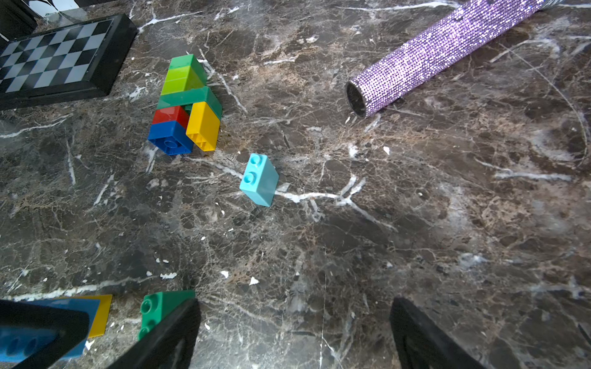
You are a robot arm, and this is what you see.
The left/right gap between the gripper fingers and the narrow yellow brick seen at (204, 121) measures 4in to the left.
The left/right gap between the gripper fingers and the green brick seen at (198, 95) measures 4in to the left.
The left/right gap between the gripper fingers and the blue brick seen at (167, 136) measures 5in to the left.
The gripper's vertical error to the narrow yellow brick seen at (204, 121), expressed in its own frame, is 2in up.
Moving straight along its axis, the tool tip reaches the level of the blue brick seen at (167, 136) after 6in.
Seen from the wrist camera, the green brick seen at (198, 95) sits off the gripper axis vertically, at 3in up.
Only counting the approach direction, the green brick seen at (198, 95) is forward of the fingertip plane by 7in.
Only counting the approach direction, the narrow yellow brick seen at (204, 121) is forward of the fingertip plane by 6in.
